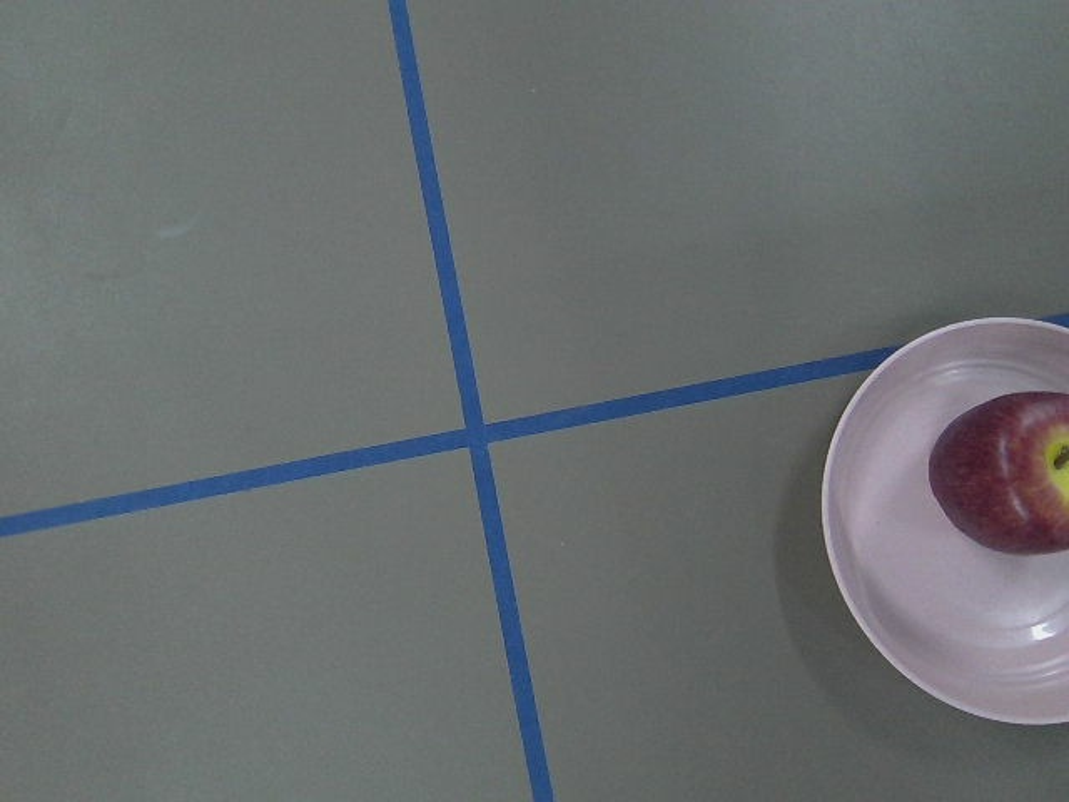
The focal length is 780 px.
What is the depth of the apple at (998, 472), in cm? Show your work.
Real span ≈ 7.1 cm
Endpoints: (998, 398), (998, 550)
Span in the image = 550 - 398 = 152 px
Distance = focal length * real span / span in the image = 780 * 7.1 / 152 = 36.4 cm
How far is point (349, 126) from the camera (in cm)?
43.4
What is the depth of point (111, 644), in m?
0.398
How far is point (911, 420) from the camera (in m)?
0.409
